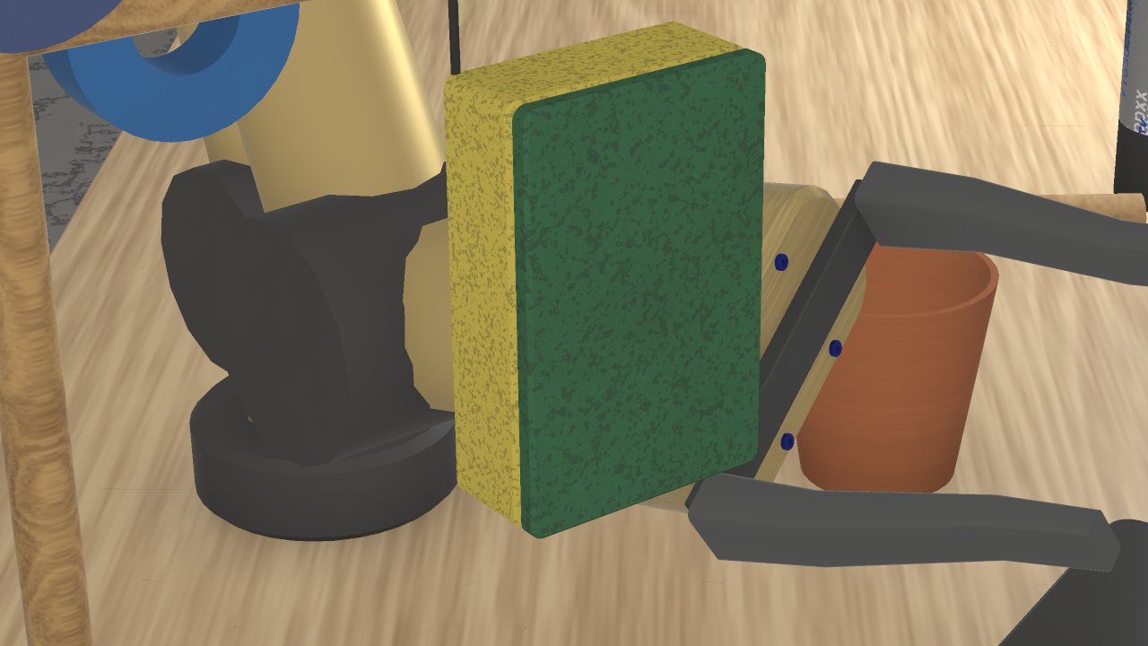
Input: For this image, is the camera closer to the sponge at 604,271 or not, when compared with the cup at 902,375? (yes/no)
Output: Yes.
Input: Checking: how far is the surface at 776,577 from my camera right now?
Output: 94.1 cm.
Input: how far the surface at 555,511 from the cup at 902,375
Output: 39.5 cm.
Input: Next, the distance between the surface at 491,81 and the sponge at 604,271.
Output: 5.0 cm.
